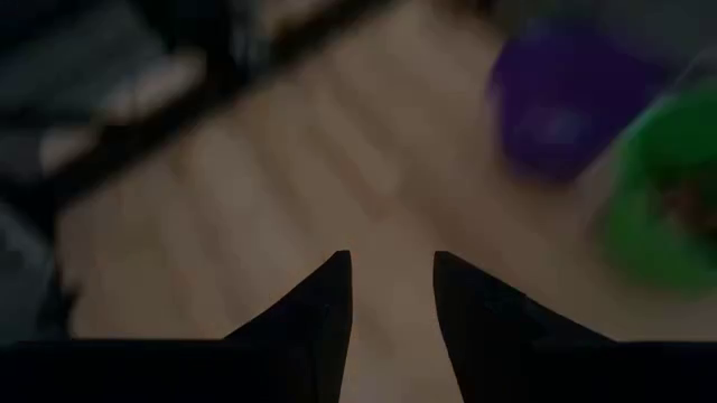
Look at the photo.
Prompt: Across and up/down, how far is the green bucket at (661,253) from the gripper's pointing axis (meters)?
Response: Go 0.204 m right and 0.069 m down.

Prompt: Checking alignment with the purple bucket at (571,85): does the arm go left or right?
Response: Hmm, right.

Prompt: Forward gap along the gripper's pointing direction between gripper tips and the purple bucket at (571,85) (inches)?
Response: About 13.1 in, forward only.

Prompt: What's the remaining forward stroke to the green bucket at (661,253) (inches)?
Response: Estimated 5.3 in.

